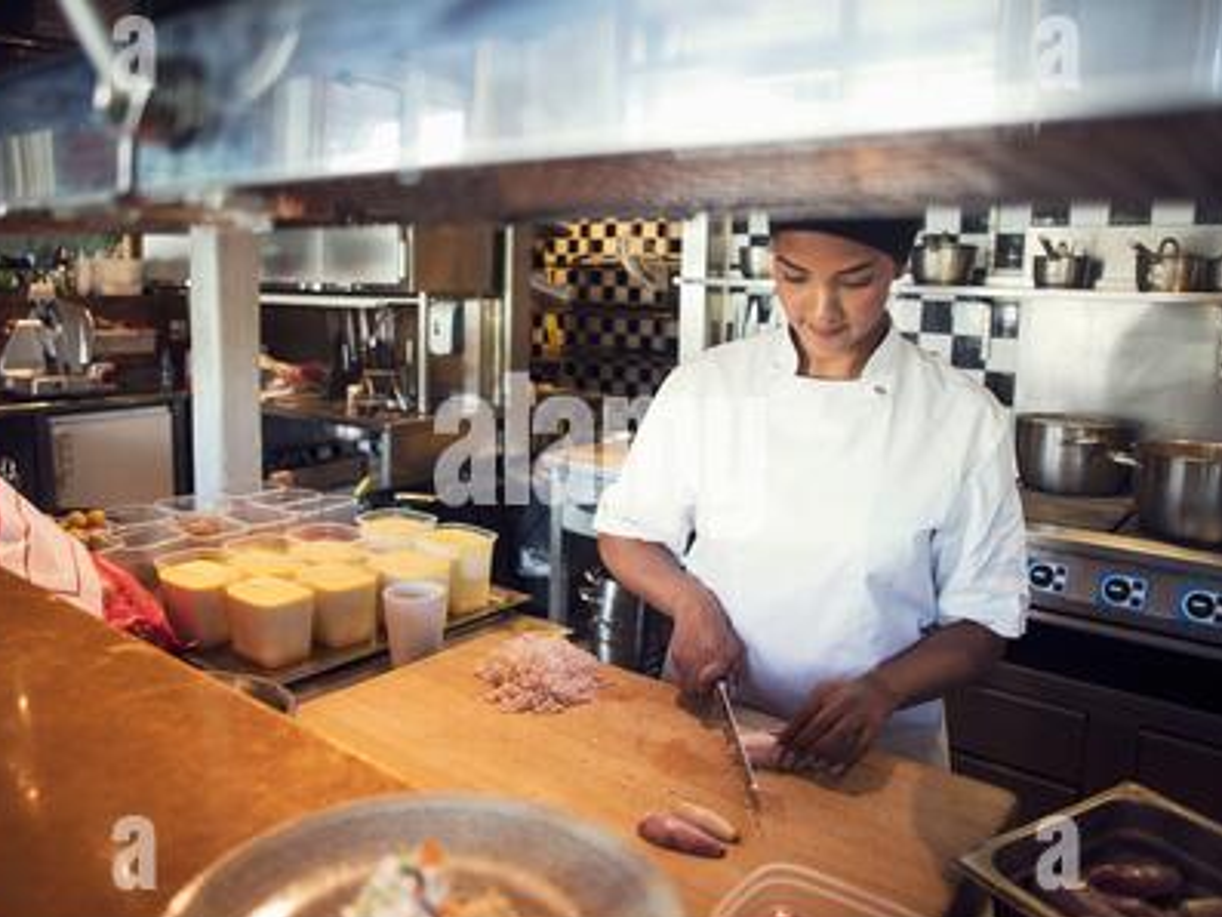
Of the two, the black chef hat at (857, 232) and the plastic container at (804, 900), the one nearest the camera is the plastic container.
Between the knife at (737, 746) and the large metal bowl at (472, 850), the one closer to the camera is the large metal bowl.
